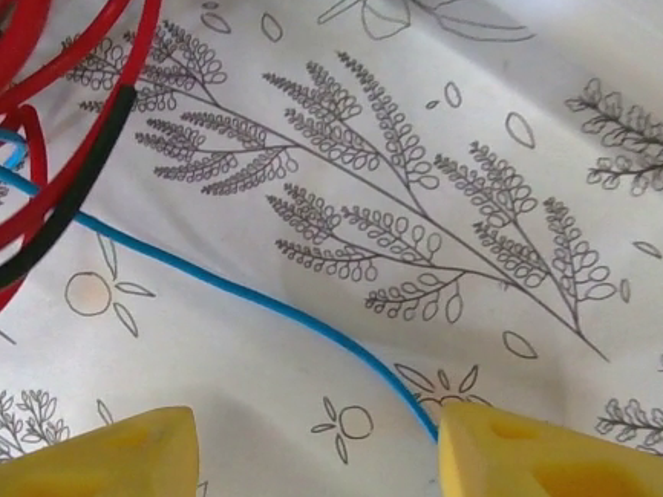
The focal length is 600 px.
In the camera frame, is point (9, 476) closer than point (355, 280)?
Yes

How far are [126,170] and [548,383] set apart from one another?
82mm

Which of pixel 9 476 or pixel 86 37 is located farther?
pixel 86 37

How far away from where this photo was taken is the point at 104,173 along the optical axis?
106 millimetres

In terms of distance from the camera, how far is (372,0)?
104mm

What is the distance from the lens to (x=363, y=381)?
10.4 centimetres

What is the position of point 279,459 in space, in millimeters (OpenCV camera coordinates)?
(-9, 36, 105)

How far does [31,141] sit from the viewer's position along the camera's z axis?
103 millimetres

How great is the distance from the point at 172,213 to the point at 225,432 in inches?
1.55

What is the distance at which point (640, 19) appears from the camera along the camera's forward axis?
0.068m

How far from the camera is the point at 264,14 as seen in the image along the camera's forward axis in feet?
0.346

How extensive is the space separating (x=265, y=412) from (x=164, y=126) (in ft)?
0.176

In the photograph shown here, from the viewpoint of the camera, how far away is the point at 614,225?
103 mm

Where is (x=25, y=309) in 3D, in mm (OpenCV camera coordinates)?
(-55, 11, 106)

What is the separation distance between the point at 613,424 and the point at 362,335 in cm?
4.4

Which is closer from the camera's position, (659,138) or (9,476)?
(9,476)

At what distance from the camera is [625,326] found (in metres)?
0.103

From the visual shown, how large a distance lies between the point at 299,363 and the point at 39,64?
0.073 m

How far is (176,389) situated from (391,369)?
0.037 metres

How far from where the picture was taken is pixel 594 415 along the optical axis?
10.3cm

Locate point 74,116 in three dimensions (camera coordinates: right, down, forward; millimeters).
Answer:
(-47, -24, 106)
